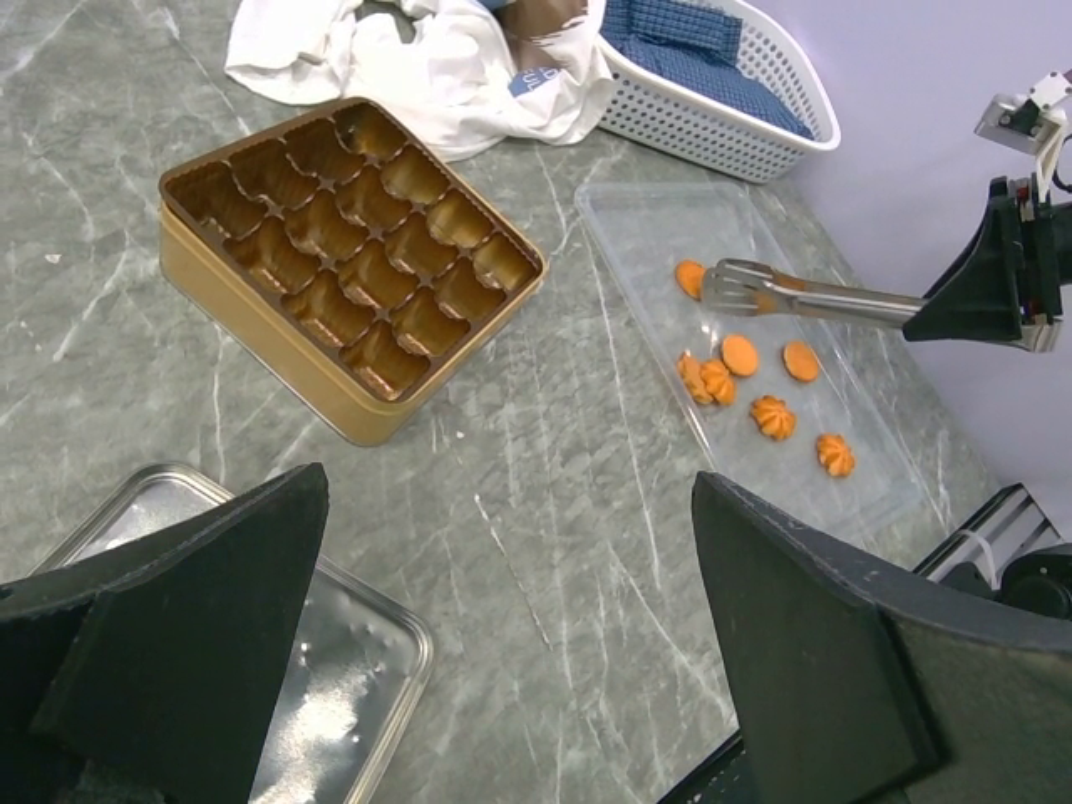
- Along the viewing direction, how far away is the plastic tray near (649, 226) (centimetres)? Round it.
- 64 cm.
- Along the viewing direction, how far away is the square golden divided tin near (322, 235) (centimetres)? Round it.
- 41 cm.
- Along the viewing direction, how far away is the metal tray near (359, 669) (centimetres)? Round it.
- 35 cm.
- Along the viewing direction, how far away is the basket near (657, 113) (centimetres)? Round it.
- 64 cm.
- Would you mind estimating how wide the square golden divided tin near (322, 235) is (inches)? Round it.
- 7 in.
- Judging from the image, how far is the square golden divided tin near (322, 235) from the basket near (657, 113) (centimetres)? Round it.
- 39 cm.
